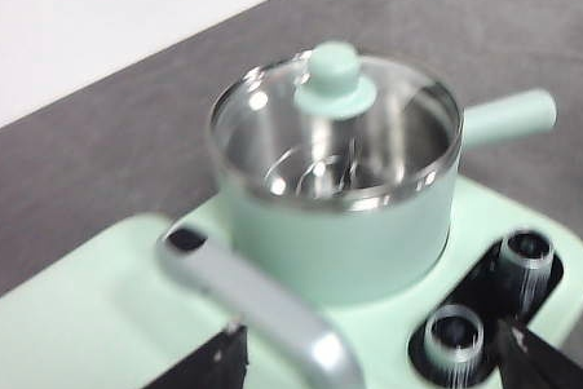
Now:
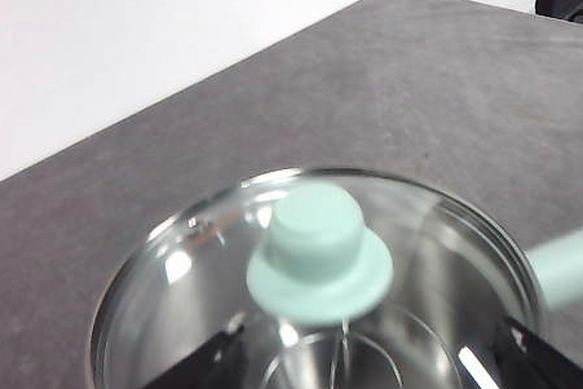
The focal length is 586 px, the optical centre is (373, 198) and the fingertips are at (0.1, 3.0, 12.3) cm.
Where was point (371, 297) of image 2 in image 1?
[362, 107]
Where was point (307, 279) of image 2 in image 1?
[326, 96]
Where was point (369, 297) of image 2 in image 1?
[360, 107]
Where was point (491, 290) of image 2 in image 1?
[438, 122]
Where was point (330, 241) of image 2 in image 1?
[340, 70]
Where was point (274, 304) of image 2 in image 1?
[308, 108]
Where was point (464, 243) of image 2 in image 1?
[425, 95]
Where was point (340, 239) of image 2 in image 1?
[346, 70]
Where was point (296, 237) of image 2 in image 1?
[321, 67]
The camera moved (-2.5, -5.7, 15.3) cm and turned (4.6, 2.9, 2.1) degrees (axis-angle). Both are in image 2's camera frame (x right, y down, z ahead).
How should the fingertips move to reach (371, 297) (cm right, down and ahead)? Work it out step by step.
In image 1: (362, 107)
Lens distortion: small
Without the rotation = (362, 107) rotated by (-4.6, -2.9, -2.1) degrees = (330, 156)
Parallax in y = 156 - 297 = -141 px
Pixels from centre = 156 - 198 = -42 px
Depth = (focal length · move down - pixels from centre · move ahead) / parallax = (586 · (-5.7) - (-42) · 15.3) / (-141) = (-3340.2 - (-642.6)) / (-141) = -2697.6 / (-141) = 19.1 cm
Right of the camera = (x - centre x) · depth / focal length = (371 - 373) · 19.1 / 586 = -0.1 cm
Down from the camera = (y - centre y) · depth / focal length = (297 - 198) · 19.1 / 586 = 3.2 cm
From the fingertips = (right, down, depth) - fingertips = (-0.1, 3.2, 19.1) - (0.1, 3.0, 12.3) = (-0.2, 0.2, 6.8) cm
Would closing now pinch that exact spot? no
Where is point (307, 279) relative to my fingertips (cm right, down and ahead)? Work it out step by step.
In image 1: (326, 96)
Lens distortion: small
Without the rotation = (326, 96) rotated by (-4.6, -2.9, -2.1) degrees = (294, 146)
Parallax in y = 146 - 279 = -133 px
Pixels from centre = 146 - 198 = -52 px
Depth = (focal length · move down - pixels from centre · move ahead) / parallax = (586 · (-5.7) - (-52) · 15.3) / (-133) = (-3340.2 - (-795.6)) / (-133) = -2544.6 / (-133) = 19.1 cm
Right of the camera = (x - centre x) · depth / focal length = (307 - 373) · 19.1 / 586 = -2.2 cm
Down from the camera = (y - centre y) · depth / focal length = (279 - 198) · 19.1 / 586 = 2.6 cm
From the fingertips = (right, down, depth) - fingertips = (-2.2, 2.6, 19.1) - (0.1, 3.0, 12.3) = (-2.3, -0.4, 6.8) cm
Would closing now pinch that exact spot? no
